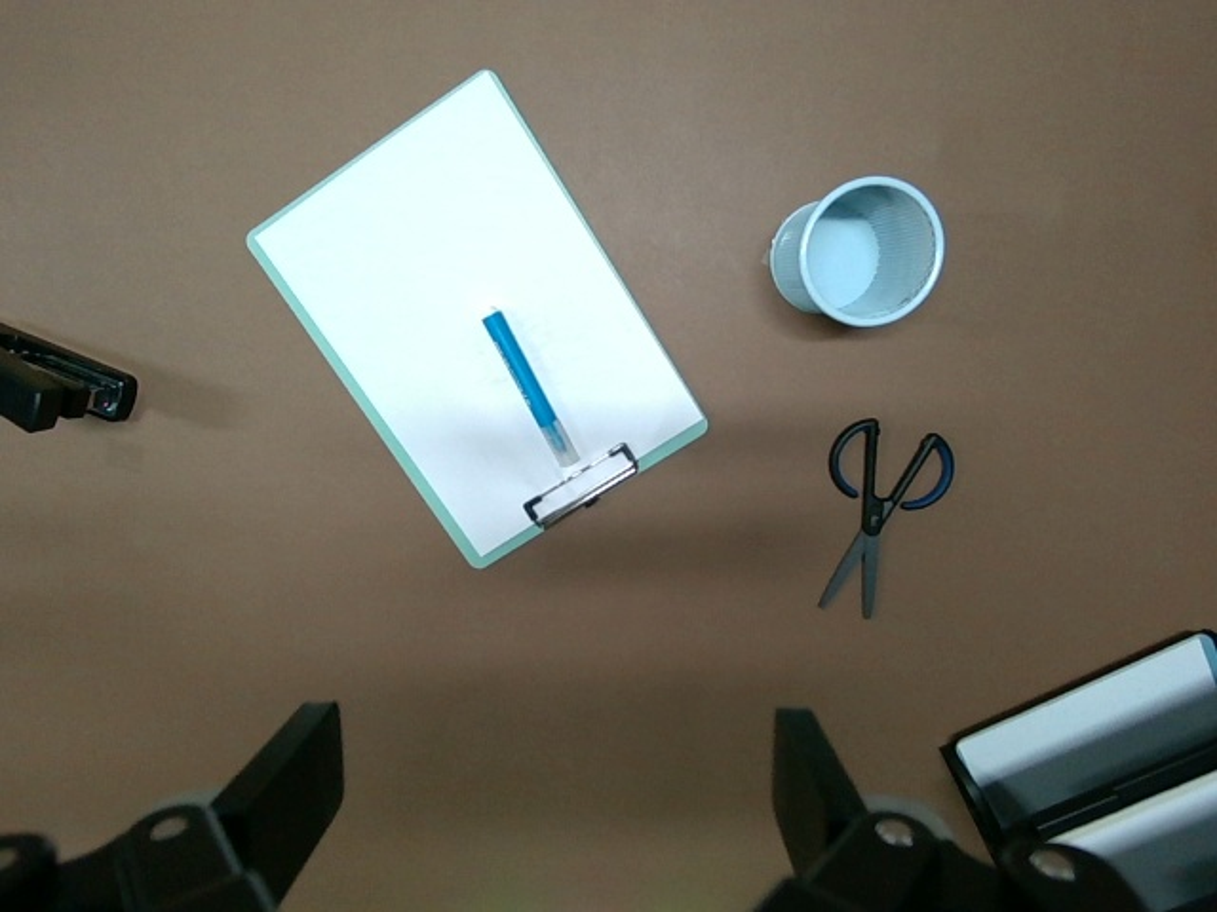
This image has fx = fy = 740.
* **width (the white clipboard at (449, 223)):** 22.0 centimeters
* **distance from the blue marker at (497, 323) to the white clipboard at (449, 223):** 8.3 centimeters
